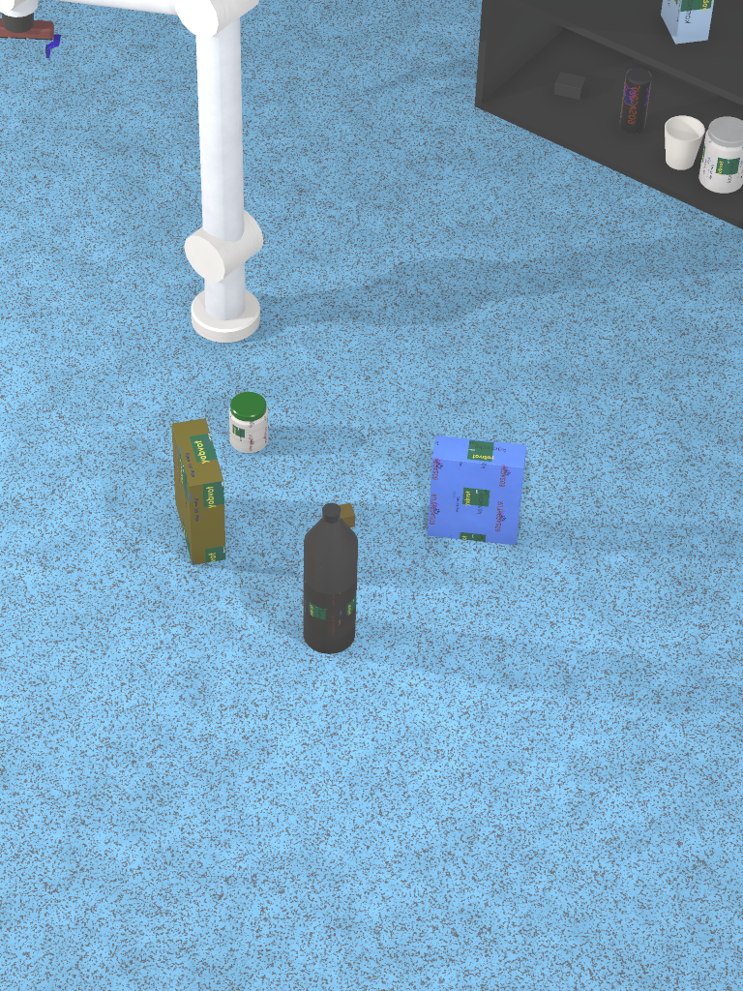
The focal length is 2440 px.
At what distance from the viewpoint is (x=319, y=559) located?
12.864ft

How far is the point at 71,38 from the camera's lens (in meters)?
5.209

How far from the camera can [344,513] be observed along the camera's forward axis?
13.992 feet

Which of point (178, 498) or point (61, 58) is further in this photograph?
point (61, 58)

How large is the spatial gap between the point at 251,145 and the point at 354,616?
131.4cm

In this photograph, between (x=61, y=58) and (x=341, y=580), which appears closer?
(x=341, y=580)

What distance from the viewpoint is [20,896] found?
12.312ft

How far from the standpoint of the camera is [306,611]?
404.4 centimetres

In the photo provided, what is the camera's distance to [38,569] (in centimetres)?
420.0

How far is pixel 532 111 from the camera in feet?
16.579

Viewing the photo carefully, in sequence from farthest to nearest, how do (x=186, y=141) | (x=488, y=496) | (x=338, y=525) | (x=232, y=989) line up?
1. (x=186, y=141)
2. (x=488, y=496)
3. (x=338, y=525)
4. (x=232, y=989)

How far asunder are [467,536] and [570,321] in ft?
1.964

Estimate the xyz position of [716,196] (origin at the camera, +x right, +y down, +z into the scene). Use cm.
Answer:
(69.0, -59.7, 488.5)

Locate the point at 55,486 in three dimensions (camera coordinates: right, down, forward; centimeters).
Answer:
(-56.0, -1.6, 433.2)

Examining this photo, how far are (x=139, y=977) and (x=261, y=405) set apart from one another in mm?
1128

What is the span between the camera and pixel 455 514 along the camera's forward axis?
4225mm

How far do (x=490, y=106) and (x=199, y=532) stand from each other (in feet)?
4.475
